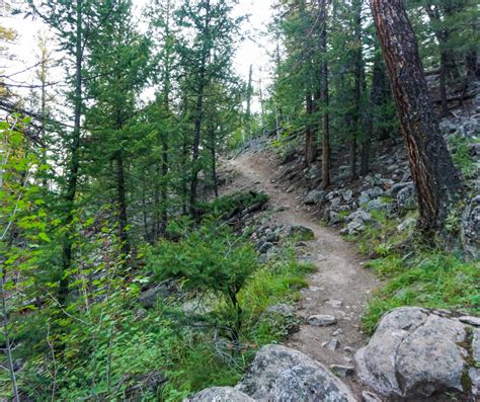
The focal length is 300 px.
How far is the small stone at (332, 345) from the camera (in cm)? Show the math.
Edges: (337, 339), (328, 349)
Real size: about 16.4 cm
Apparent size = sqrt((337 - 328)^2 + (349 - 339)^2) = 13 px
Distance from the camera = focal length * real size / apparent size = 300 * 16.4 / 13 = 378.5 cm
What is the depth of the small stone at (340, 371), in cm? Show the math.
Edges: (330, 368), (354, 371)
Real size: about 26.0 cm
Apparent size = sqrt((354 - 330)^2 + (371 - 368)^2) = 24 px
Distance from the camera = focal length * real size / apparent size = 300 * 26.0 / 24 = 325.0 cm
